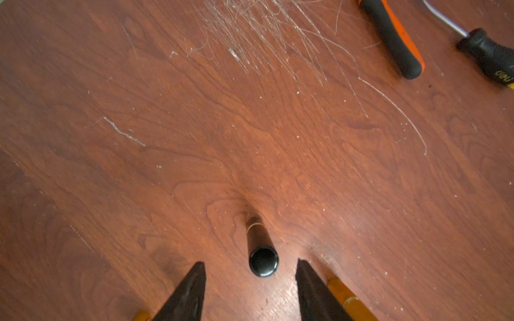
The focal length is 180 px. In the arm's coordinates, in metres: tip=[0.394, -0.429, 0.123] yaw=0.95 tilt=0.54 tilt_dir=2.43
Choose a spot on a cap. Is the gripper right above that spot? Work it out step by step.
Cap: pixel (263, 263)
Where the gripper would land: (251, 247)
Offset right in the image ~ 0.008 m
Offset up in the image ~ -0.009 m
Image right, in the arm's axes = (cos(yaw), sin(yaw)) = (cos(0.95), sin(0.95)) = (0.582, 0.813)
Image up, in the arm's axes = (-sin(yaw), cos(yaw)) = (-0.813, 0.582)
Move = offset right * image right + offset up * image up = 0.008 * (0.582, 0.813) + (-0.009) * (-0.813, 0.582) = (0.012, 0.001) m
New position = tip + move = (0.394, -0.429) + (0.012, 0.001) = (0.406, -0.428) m
Length of the move = sqrt(0.012**2 + 0.001**2) = 0.012 m
Lined up (within 0.02 m)? 0.012 < 0.02, so yes
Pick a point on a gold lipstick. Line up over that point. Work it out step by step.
Gold lipstick: pixel (348, 297)
Where the gripper would land: (251, 247)
Offset right in the image ~ 0.094 m
Offset up in the image ~ -0.062 m
Image right, in the arm's axes = (cos(yaw), sin(yaw)) = (cos(0.95), sin(0.95)) = (0.582, 0.813)
Image up, in the arm's axes = (-sin(yaw), cos(yaw)) = (-0.813, 0.582)
Move = offset right * image right + offset up * image up = 0.094 * (0.582, 0.813) + (-0.062) * (-0.813, 0.582) = (0.105, 0.040) m
New position = tip + move = (0.394, -0.429) + (0.105, 0.040) = (0.499, -0.389) m
Length of the move = sqrt(0.105**2 + 0.040**2) = 0.112 m
Already lined up (within 0.02 m)? 0.112 >= 0.02, so no
